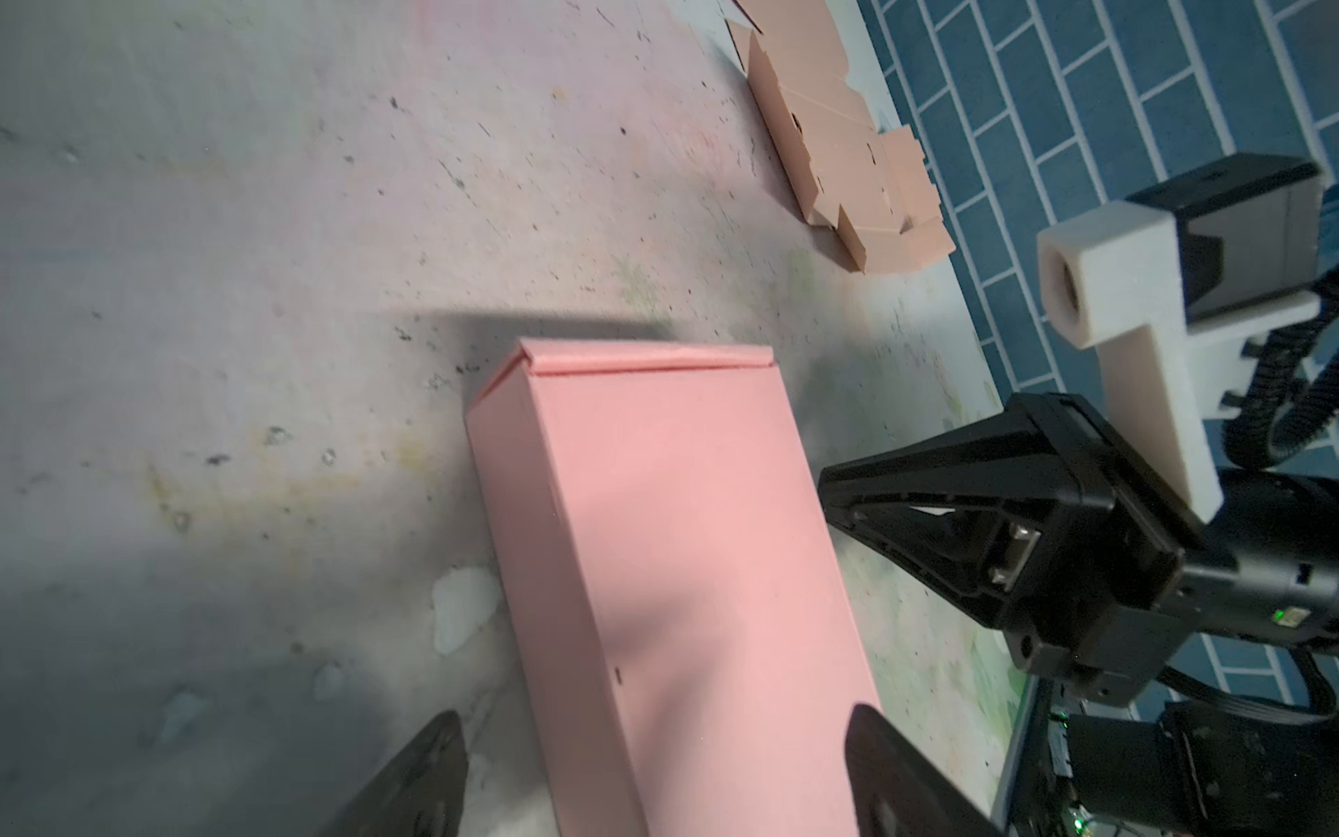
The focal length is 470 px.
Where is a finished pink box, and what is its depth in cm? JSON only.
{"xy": [699, 678], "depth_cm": 11.5}
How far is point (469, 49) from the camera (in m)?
0.171
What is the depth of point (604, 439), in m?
0.116
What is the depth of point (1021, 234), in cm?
55.0
